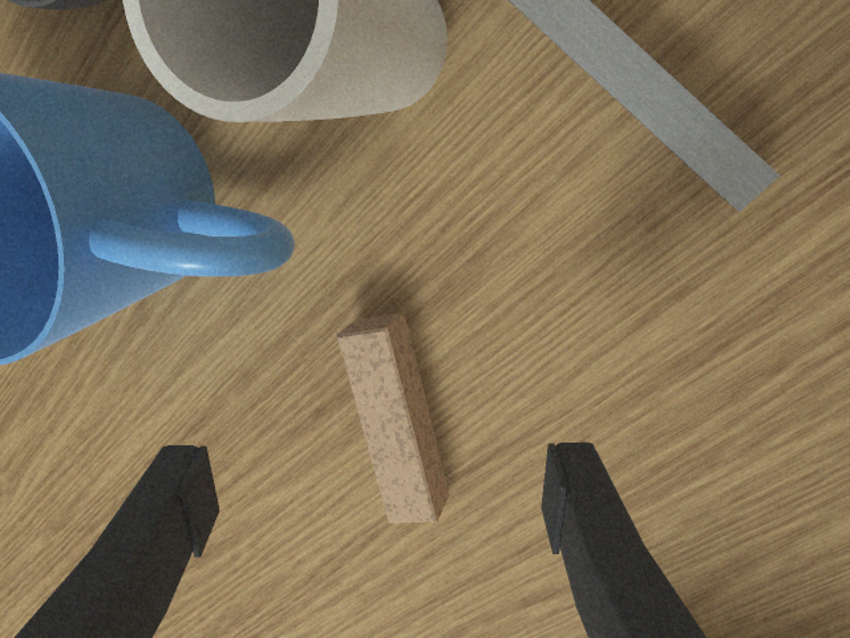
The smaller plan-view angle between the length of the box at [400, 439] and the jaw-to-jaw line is 77 degrees.
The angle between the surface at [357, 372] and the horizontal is 0 degrees.
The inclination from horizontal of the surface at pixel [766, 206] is 0 degrees.
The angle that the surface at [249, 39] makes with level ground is 88 degrees.
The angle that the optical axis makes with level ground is 65 degrees.
